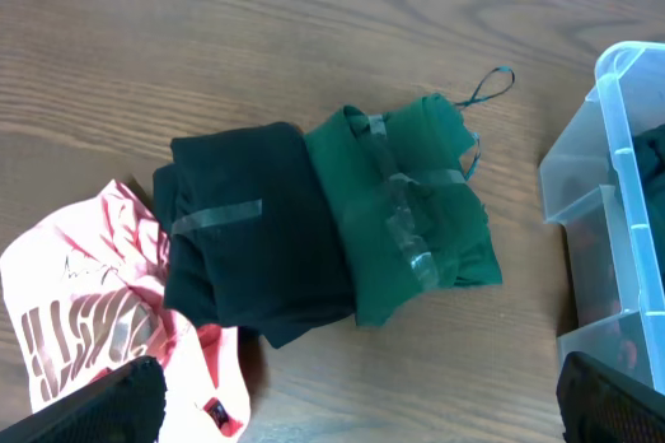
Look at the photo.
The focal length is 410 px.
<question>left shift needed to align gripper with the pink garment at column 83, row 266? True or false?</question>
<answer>true</answer>
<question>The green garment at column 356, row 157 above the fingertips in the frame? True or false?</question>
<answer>true</answer>
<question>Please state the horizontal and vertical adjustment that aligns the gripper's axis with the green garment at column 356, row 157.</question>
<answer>0.003 meters to the right, 0.024 meters down</answer>
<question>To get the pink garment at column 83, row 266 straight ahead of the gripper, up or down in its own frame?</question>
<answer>down</answer>
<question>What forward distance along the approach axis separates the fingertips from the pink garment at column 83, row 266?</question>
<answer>0.181 meters</answer>
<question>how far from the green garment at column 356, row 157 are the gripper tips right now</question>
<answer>0.262 meters</answer>
